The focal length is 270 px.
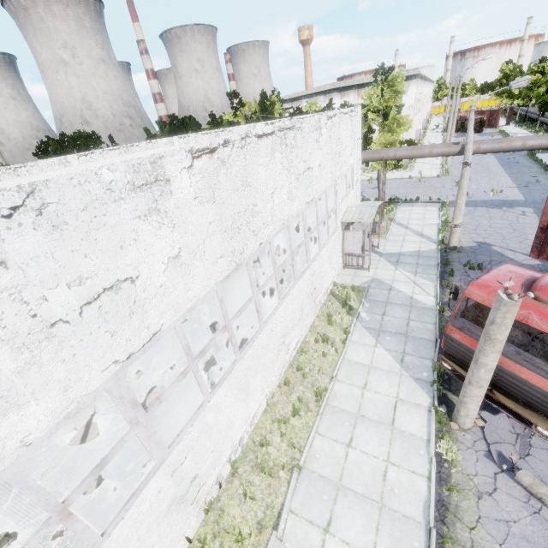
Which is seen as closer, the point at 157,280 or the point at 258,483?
the point at 157,280

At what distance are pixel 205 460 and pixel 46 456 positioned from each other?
6.04 meters

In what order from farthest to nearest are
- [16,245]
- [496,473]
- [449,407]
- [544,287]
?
[449,407], [496,473], [544,287], [16,245]

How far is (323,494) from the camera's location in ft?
22.4

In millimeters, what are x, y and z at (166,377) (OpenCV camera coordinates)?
(-4204, 4036, 10719)

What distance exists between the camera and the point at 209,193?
5.61 m

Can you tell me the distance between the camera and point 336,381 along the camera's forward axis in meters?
9.54

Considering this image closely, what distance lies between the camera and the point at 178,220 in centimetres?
499

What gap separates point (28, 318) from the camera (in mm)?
3217

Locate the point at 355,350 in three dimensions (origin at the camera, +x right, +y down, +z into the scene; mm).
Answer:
(3145, 2948, 10539)

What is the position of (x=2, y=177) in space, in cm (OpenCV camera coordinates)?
(-1596, -567, 1614)

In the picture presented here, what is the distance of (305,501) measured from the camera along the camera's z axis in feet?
22.1

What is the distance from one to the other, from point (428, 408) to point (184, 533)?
724 centimetres

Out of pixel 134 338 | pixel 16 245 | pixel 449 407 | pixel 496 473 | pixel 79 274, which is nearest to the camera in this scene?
pixel 16 245

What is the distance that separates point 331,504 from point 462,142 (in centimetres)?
1841

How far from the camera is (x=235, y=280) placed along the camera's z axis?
54.1 ft

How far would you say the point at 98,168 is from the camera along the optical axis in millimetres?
3691

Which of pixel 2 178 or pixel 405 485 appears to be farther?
pixel 2 178

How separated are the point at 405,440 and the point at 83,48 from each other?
111473 millimetres

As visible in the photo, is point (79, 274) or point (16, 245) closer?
point (16, 245)

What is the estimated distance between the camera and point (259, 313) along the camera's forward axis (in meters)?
8.06

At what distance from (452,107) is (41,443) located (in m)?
57.1

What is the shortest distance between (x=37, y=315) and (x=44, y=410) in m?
1.24
